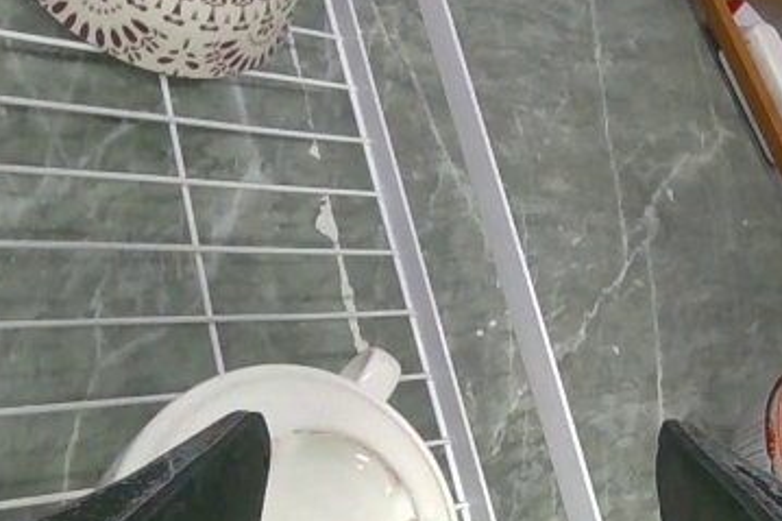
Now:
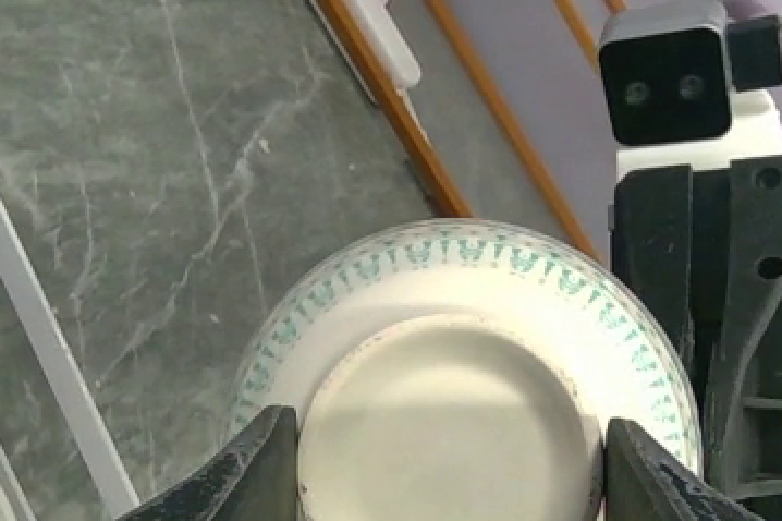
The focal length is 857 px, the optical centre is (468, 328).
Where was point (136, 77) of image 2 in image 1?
[571, 124]
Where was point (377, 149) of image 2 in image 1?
[770, 206]
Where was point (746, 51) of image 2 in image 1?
moved
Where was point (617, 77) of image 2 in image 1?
moved
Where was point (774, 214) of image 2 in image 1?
moved
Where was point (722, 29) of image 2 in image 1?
moved
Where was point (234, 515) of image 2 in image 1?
on the gripper
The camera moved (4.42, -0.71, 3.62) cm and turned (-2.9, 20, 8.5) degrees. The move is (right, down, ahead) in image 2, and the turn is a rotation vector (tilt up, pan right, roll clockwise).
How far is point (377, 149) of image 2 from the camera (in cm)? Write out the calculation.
Match in image 1: (770, 206)
Lens distortion: small
Corrected for the turn = (770, 206) rotated by (2.9, -20, -8.5) degrees = (438, 149)
Parallax in x = 438 - 377 = 61 px
Pixels from centre = 438 - 468 = -30 px
Depth = (focal length · move right - pixels from centre · move ahead) / parallax = (857 · 4.42 - (-30) · 3.62) / 61 = (3787.94 - (-108.6)) / 61 = 3896.54 / 61 = 63.9 cm
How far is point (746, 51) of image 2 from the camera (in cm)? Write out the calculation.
Match in image 1: it moved, so can't triangulate
Estimated depth ≈ 28.1 cm
